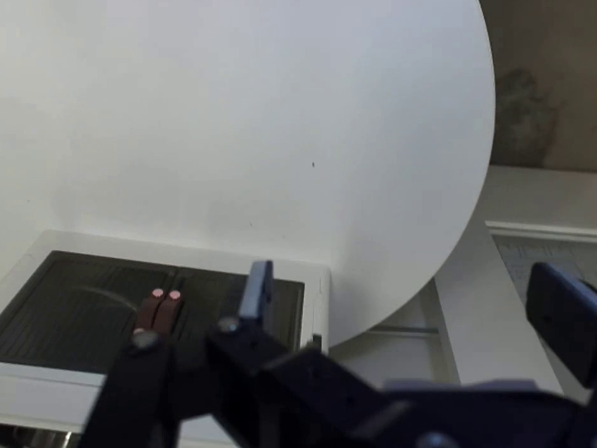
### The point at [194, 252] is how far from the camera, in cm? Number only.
75.4

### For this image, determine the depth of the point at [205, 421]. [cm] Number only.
52.8

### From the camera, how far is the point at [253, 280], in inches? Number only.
5.5

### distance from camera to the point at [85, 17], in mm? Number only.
560

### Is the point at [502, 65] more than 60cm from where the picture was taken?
yes

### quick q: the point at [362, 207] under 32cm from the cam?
no

